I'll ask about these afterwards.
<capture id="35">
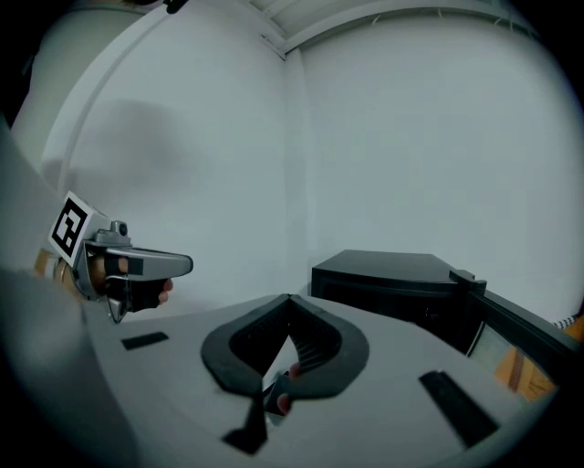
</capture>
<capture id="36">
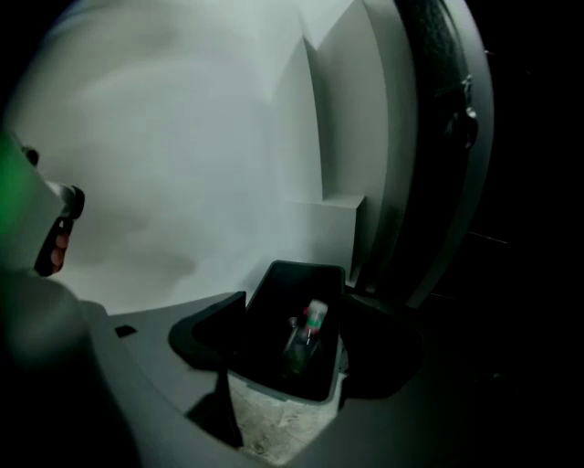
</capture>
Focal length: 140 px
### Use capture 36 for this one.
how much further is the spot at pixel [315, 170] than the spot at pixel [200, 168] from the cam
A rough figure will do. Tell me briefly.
0.10m more distance.

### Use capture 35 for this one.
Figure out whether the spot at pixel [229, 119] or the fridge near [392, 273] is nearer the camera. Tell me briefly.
The fridge near [392, 273], it seems.

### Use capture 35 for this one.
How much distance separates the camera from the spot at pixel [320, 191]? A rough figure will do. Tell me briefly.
The spot at pixel [320, 191] sits about 0.70m away.

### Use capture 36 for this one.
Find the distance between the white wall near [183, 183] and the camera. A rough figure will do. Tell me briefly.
Its depth is about 0.24m.

